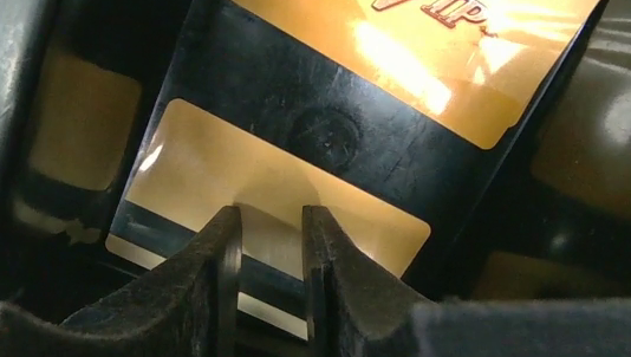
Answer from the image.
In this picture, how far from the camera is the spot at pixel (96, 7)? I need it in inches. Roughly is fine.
4
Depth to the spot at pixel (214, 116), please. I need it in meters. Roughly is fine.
0.15
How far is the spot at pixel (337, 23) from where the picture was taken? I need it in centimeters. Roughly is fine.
15
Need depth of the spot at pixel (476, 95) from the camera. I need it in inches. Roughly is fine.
6
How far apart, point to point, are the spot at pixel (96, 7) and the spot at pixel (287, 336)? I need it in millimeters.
122
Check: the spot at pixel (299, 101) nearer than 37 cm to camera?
Yes
